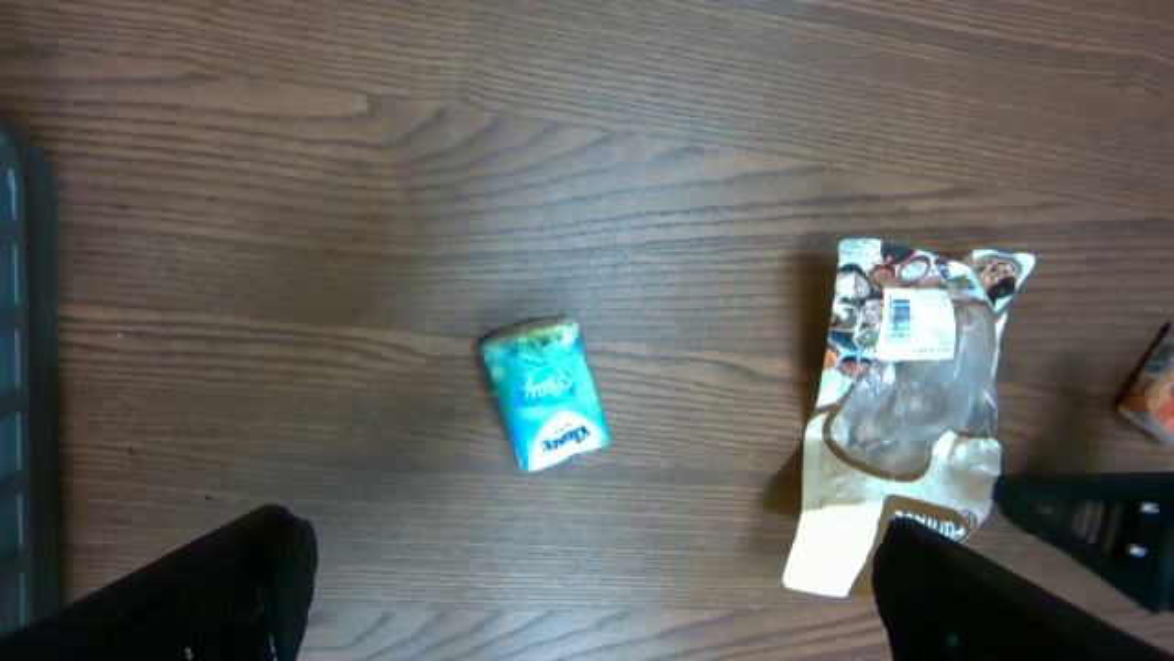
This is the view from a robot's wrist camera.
In reality, the teal packet at column 536, row 360 is 5.0 cm wide.
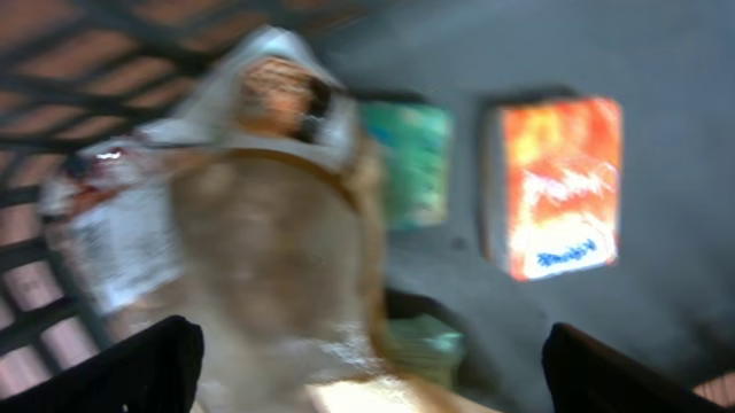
In reality, the orange snack bag at column 563, row 135 is 5.0 cm wide.
